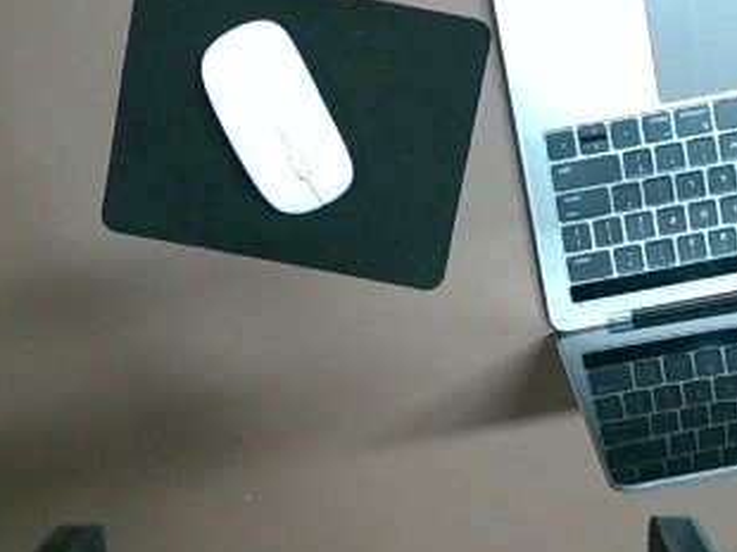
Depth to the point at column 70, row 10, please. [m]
0.531 m.

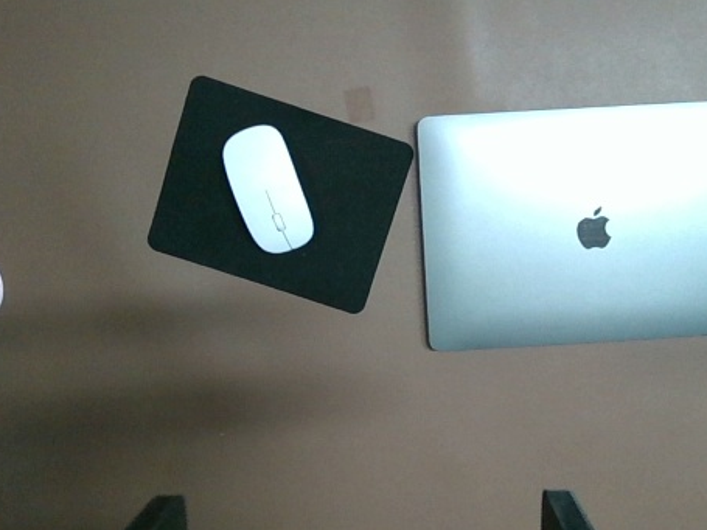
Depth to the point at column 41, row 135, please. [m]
0.560 m.

